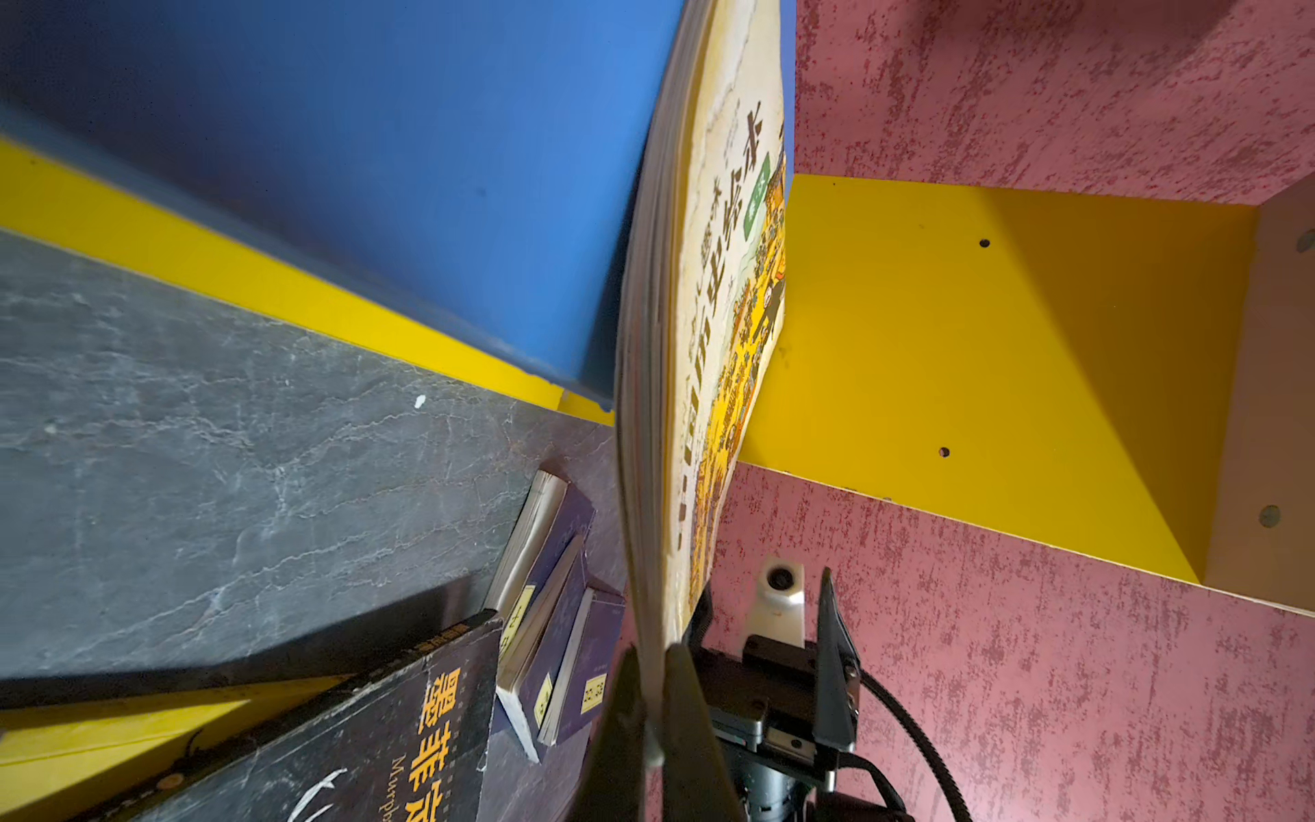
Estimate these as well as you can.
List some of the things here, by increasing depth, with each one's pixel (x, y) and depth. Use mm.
yellow book: [701, 315]; 109 mm
black book: [405, 739]; 244 mm
yellow shelf: [1051, 368]; 273 mm
purple book: [577, 699]; 487 mm

